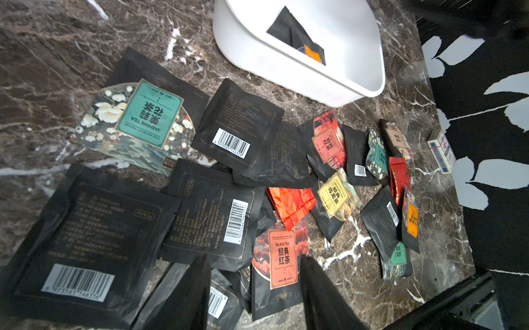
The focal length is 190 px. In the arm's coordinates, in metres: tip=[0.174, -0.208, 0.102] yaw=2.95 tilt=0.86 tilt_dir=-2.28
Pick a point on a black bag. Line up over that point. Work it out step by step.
Black bag: at (78, 272)
Spot straight below the gripper: (213, 242)
Gap right in the image ≈ -0.089 m
Gap up in the image ≈ -0.012 m
Image right, in the arm's axes = (cos(yaw), sin(yaw)) = (cos(2.95), sin(2.95)) = (-0.982, 0.190)
Image up, in the arm's axes = (-sin(yaw), cos(yaw)) = (-0.190, -0.982)
Move = gap right × image right + gap up × image up = -0.089 × (-0.982, 0.190) + (-0.012) × (-0.190, -0.982) = (0.090, -0.005) m
Target = tip + move = (0.174, -0.208) + (0.090, -0.005) = (0.264, -0.213) m
Distance to move = √(0.090² + (-0.005)²) = 0.090 m
Lined up before moving (within 0.02 m)? 0.090 ≥ 0.02, so no
